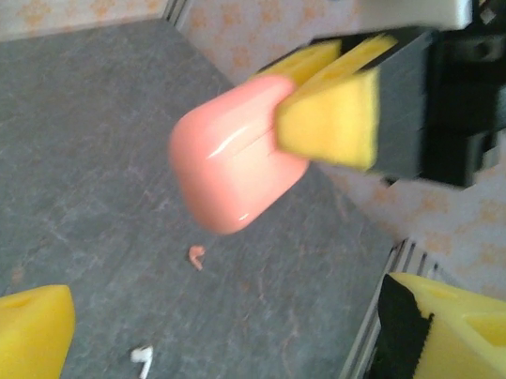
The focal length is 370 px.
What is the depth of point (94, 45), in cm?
68.4
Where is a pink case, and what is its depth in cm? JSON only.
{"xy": [231, 170], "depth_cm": 11.4}
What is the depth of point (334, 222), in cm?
68.7
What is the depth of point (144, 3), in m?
0.798
